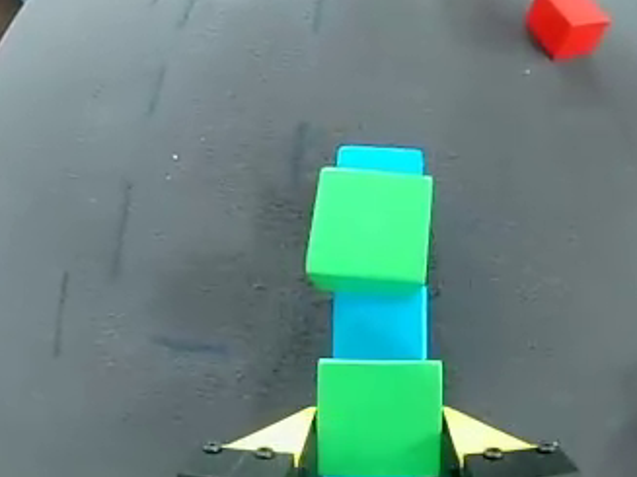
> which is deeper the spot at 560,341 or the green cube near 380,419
the spot at 560,341
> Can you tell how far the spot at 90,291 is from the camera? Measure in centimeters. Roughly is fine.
~18 cm
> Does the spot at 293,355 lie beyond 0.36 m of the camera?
nope
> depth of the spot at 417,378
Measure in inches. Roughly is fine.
~4 in
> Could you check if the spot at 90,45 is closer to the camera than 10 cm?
nope
